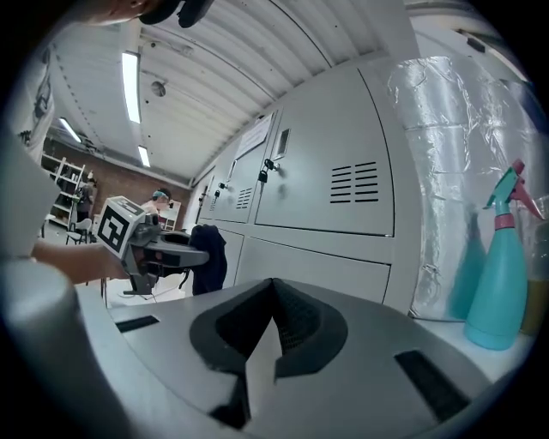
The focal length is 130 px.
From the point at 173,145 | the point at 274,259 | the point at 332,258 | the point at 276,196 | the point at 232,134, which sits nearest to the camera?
the point at 332,258

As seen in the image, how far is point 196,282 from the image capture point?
200mm

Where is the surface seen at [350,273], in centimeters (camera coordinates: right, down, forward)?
(9.3, 6.9, 13.9)

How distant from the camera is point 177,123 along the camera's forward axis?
1.66m

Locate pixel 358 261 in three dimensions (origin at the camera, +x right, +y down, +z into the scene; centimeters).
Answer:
(10.2, 5.4, 13.5)

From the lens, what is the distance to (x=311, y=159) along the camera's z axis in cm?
23.1

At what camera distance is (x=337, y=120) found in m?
0.21

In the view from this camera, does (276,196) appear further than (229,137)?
No

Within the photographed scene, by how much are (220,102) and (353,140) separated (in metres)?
2.00

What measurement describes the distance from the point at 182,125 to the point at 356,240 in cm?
287.6

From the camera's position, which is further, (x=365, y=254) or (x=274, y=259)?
(x=274, y=259)

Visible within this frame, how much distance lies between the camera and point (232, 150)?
0.63 meters

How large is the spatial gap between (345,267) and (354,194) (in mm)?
99

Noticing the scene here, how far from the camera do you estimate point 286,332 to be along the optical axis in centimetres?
8.0

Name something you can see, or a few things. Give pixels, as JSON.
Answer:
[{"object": "teal spray bottle", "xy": [503, 266]}]

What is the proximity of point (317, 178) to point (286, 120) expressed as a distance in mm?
255

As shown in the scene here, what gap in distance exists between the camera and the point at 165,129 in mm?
1791

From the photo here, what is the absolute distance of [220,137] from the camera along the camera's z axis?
6.734 feet
